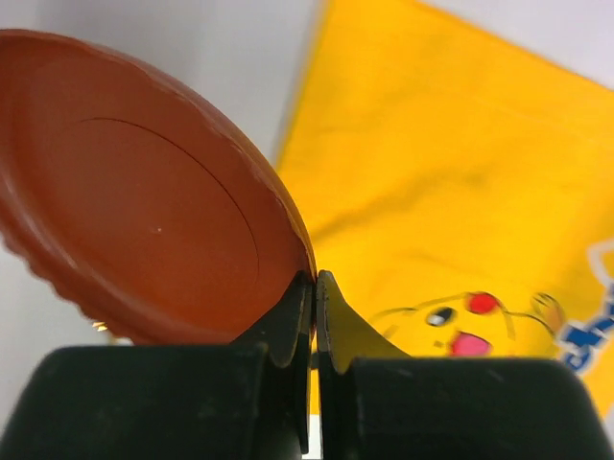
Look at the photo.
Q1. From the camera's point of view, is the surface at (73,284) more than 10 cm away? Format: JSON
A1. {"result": true}

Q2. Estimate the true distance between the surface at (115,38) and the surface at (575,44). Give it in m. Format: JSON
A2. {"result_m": 0.339}

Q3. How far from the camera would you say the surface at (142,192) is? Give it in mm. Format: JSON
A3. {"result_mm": 158}

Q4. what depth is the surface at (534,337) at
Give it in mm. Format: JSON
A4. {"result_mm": 428}

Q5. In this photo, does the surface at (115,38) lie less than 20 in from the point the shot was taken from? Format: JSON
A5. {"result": true}

